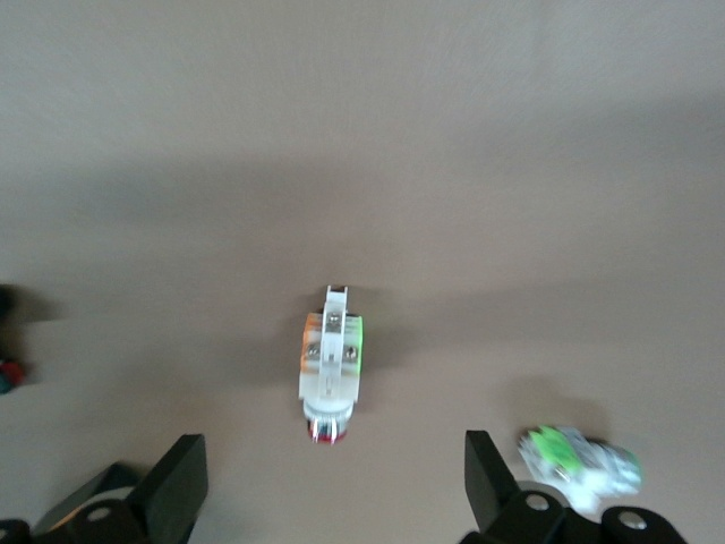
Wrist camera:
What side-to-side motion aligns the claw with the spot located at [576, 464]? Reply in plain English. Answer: Maybe 13.0 centimetres to the right.
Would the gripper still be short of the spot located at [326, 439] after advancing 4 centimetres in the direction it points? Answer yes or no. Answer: yes
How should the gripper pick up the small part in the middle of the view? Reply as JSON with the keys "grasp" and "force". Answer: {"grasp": "close the fingers on its two long sides", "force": "gentle"}
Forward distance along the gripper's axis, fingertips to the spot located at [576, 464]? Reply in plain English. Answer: 8.0 centimetres or so.
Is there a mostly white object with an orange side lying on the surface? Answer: Yes, a mostly white object with an orange side is lying on the surface.
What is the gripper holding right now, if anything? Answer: Nothing that can be seen.
